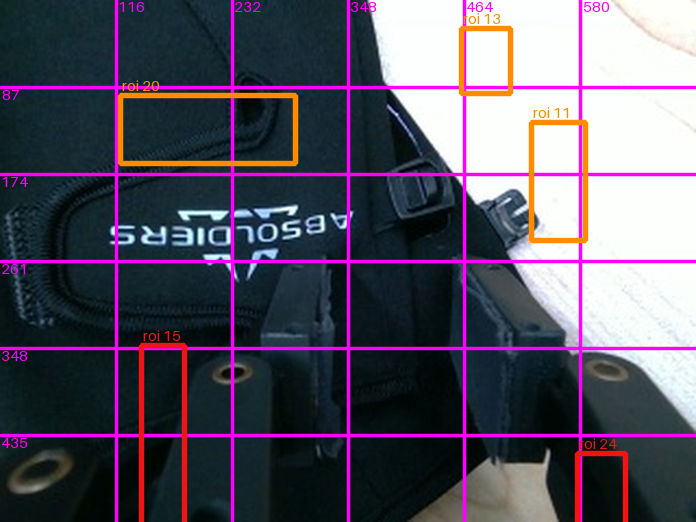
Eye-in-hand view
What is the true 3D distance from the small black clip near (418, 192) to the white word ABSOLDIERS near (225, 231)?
~4.1 centimetres
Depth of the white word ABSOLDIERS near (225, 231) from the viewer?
~9.8 centimetres
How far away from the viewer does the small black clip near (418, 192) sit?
~9.5 centimetres
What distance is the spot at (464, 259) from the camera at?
~9.3 centimetres
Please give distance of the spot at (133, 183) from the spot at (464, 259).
~7.1 centimetres
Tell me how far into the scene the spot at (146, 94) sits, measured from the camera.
~11.0 centimetres
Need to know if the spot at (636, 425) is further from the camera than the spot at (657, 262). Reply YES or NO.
NO
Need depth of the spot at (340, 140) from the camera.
~10.3 centimetres
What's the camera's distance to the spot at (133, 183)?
~10.0 centimetres
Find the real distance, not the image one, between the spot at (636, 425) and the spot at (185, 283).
~8.0 centimetres
